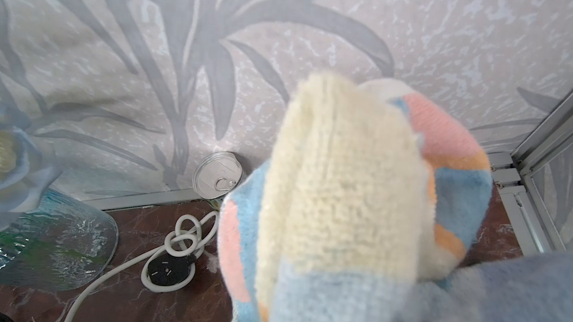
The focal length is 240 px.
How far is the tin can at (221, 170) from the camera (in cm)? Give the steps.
True size ≈ 7.4 cm
Opposite edges: (200, 195), (234, 156)
Size in pixels = √((234 - 200)² + (195 - 156)²) = 52 px
Depth = focal length · true size / size in pixels = 240 · 7.4 / 52 = 34.2 cm
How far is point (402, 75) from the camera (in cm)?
28.4
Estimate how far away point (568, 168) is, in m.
0.355
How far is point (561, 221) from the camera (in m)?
0.376
